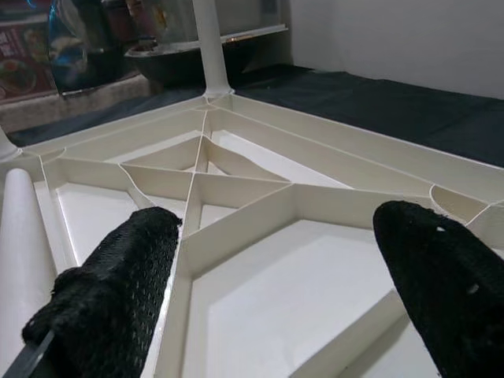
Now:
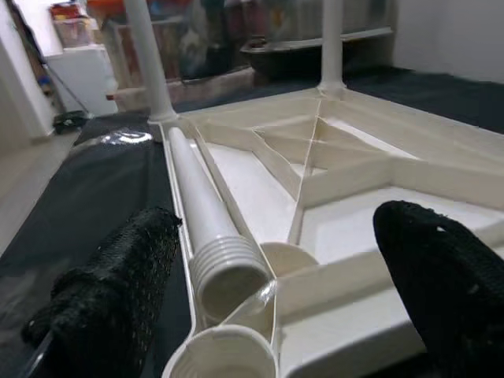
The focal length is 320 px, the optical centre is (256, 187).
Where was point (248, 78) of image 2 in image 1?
[143, 85]
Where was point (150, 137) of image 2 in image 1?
out of view
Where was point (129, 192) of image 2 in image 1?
out of view
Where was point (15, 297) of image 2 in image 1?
out of view
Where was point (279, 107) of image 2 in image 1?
[159, 125]
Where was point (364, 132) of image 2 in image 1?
[257, 151]
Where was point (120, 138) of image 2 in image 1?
out of view
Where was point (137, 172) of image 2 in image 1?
out of view
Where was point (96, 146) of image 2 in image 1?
out of view
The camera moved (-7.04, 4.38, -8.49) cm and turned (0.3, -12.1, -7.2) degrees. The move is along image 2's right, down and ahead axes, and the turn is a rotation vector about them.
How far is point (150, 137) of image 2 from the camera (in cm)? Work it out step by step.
In image 1: out of view, so can't triangulate
Estimated depth: about 58.3 cm
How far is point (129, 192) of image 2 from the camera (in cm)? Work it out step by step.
In image 1: out of view, so can't triangulate
Estimated depth: about 39.3 cm
